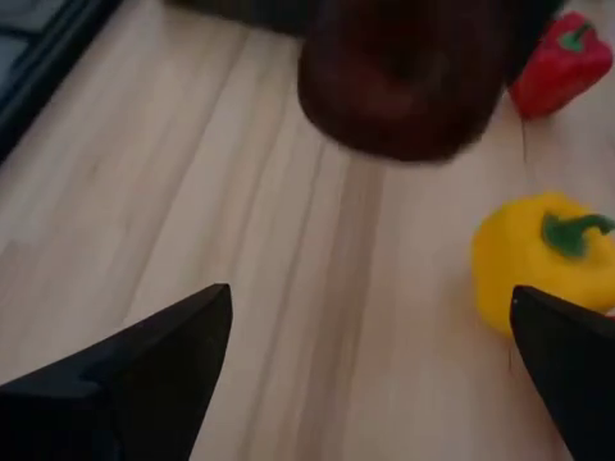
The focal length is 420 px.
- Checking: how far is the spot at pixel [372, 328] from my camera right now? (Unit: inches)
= 9.9
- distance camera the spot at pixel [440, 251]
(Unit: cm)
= 27.8
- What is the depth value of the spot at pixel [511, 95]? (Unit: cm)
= 33.9
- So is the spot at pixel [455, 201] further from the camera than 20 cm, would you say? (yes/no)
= yes
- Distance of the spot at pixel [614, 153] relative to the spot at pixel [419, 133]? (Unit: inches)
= 12.5
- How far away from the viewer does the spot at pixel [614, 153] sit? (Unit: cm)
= 32.3
